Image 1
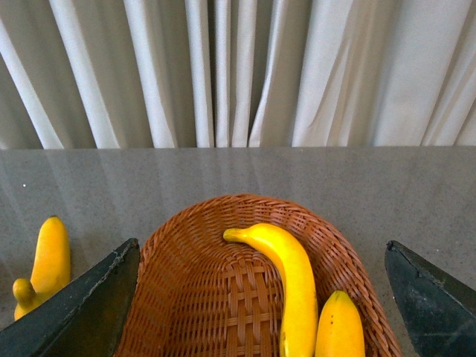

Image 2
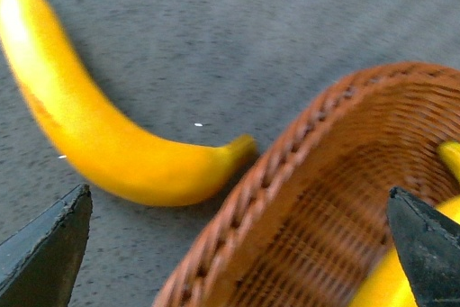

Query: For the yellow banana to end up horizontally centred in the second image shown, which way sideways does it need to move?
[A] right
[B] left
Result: [A]
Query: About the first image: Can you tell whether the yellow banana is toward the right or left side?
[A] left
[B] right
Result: [B]
